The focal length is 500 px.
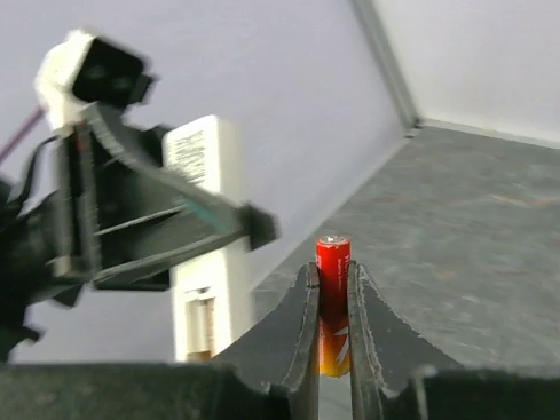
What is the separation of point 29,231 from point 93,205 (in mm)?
78

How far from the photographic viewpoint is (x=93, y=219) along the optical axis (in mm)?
264

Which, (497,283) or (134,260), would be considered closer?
(134,260)

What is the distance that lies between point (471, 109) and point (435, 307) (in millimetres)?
395

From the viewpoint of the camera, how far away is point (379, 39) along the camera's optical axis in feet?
2.816

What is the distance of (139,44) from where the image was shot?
689 mm

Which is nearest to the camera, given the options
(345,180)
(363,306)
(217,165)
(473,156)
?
(363,306)

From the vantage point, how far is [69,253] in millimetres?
263

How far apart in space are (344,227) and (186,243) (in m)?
0.574

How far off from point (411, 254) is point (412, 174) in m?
0.184

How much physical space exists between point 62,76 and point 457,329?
0.468 m

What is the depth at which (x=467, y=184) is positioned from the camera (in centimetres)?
72.3

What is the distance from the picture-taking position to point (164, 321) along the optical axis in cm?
82.5

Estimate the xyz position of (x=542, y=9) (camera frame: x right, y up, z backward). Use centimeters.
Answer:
(33.1, 25.3, -58.9)

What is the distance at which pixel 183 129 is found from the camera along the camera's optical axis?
10.63 inches

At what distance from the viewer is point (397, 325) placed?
0.306 ft

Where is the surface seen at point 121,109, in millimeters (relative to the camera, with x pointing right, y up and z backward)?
(-101, 65, -335)

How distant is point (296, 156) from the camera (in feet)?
2.835

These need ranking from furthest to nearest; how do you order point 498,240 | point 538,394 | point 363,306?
point 498,240 → point 363,306 → point 538,394

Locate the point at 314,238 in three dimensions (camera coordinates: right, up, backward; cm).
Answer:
(5.9, -4.8, -82.0)

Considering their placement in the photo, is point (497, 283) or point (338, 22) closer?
point (497, 283)

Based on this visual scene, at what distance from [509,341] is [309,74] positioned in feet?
1.732

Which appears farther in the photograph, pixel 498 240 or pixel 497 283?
pixel 498 240
